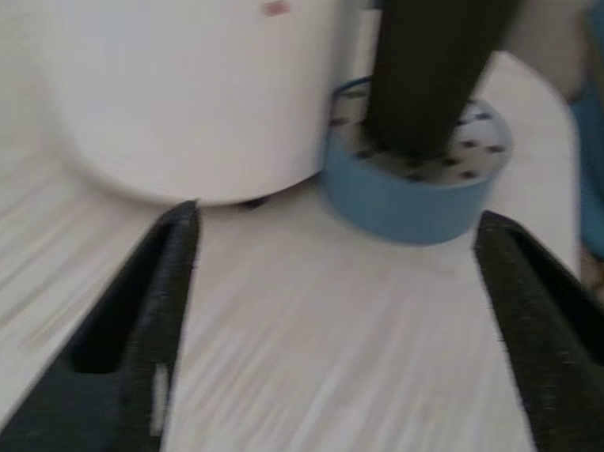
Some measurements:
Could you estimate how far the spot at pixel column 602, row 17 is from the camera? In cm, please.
91.3 centimetres

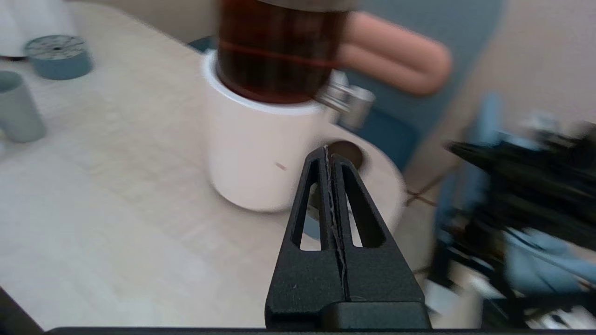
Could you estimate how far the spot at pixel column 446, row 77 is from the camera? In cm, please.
120.1 centimetres

